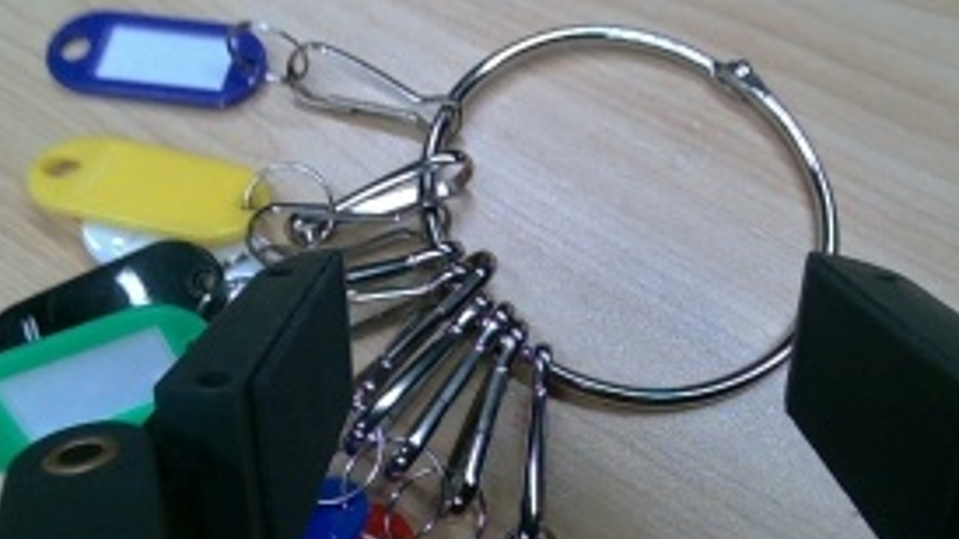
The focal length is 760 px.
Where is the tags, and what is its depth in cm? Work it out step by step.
Position in the image: (145, 54)
Endpoints: (47, 46), (262, 71)
Span in the image = √((262 - 47)² + (71 - 46)²) = 216 px
True span ≈ 4.7 cm
Distance from the camera = focal length × true span / span in the image = 760 × 4.7 / 216 = 16.5 cm
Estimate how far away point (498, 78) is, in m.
0.17
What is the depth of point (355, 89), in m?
0.17
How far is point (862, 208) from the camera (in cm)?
16.5
